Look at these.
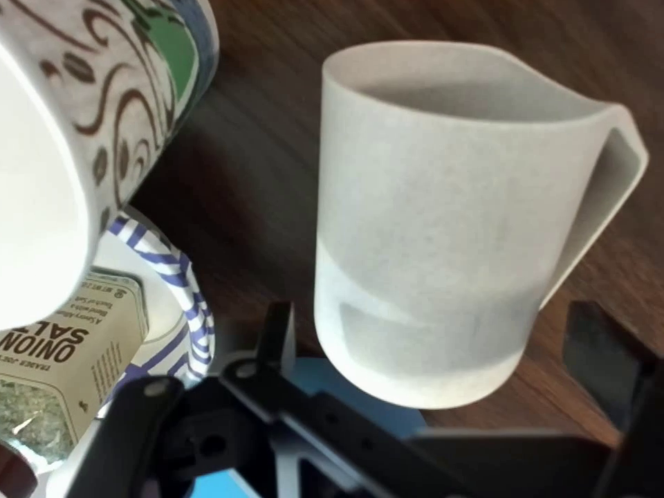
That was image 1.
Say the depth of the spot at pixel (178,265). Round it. Approximately 8in.
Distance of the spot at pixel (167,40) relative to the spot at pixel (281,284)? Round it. Approximately 5in.
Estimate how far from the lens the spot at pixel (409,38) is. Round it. Approximately 7in.
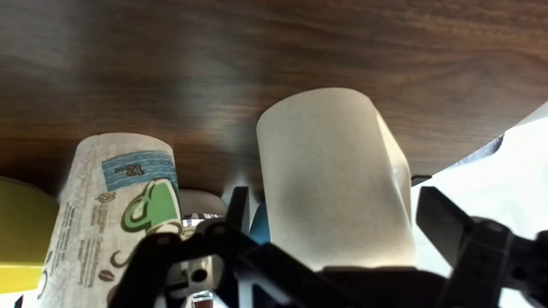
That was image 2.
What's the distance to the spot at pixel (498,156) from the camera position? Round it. Approximately 55in.
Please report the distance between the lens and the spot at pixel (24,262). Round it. Approximately 7in.
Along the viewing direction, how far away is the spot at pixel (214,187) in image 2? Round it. Approximately 12in.
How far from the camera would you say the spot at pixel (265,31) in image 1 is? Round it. Approximately 7in.
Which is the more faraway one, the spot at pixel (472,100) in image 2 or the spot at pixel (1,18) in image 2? The spot at pixel (472,100) in image 2.
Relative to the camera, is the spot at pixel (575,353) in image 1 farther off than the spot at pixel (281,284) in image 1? No.
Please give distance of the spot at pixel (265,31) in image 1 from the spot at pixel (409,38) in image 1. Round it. Approximately 2in.
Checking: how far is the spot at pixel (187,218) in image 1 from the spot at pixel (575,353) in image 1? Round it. Approximately 7in.
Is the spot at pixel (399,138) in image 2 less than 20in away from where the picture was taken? Yes.
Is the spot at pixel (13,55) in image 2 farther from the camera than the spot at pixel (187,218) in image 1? No.
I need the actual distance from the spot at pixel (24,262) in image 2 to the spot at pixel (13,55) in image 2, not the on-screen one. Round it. Approximately 5in.
